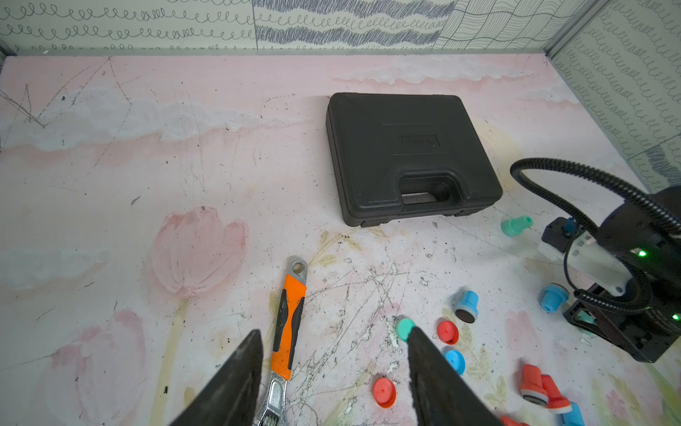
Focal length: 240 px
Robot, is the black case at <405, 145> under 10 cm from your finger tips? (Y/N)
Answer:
N
